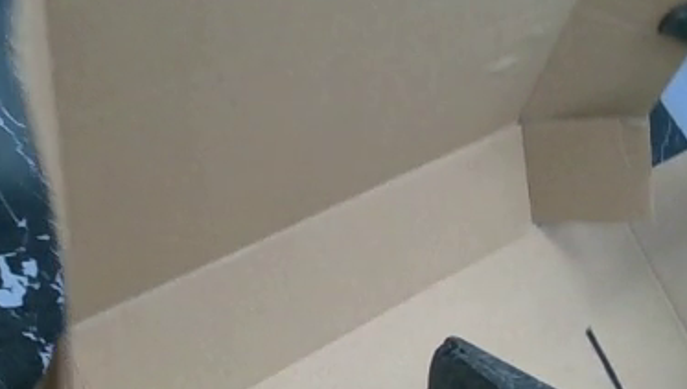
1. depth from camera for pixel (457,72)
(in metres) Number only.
0.348
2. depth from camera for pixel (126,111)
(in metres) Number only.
0.226
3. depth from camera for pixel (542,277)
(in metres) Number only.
0.438
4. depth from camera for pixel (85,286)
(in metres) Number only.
0.280
